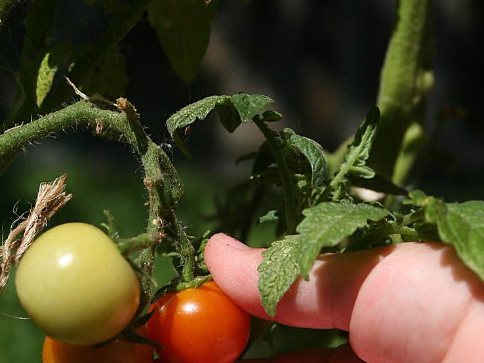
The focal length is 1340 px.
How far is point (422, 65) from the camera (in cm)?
42.6
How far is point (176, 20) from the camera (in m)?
0.37
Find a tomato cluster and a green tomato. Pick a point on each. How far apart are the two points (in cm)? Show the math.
Tomato cluster: pixel (103, 308), depth ≈ 31.3 cm
Green tomato: pixel (77, 285), depth ≈ 31.0 cm
Offset in the image plane ≈ 0.8 cm
Depth offset = 31.3 − 31.0 = 0.3 cm
Straight-line distance = √(offset in the image plane² + depth offset²) = √(0.8² + 0.3²) = 0.9 cm
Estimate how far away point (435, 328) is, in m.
0.32
